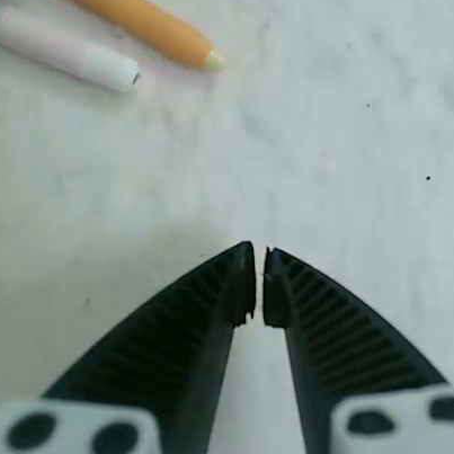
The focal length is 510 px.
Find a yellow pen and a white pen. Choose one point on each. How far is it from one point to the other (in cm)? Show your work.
Yellow pen: at (125, 6), depth ≈ 16.2 cm
White pen: at (62, 51), depth ≈ 16.0 cm
Difference in the image plane ≈ 2.4 cm
Depth difference = 16.2 - 16.0 = 0.2 cm
Distance = √(difference in the image plane² + depth difference²) = √(2.4² + 0.2²) = 2.4 cm
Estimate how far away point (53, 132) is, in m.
0.16
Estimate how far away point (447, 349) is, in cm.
15.2
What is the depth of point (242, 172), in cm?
16.0
